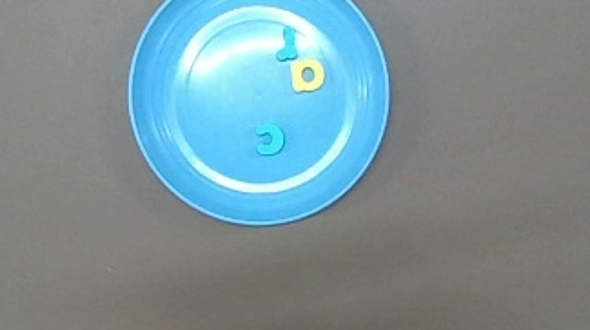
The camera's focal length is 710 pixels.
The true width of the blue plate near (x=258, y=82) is 0.20 meters.
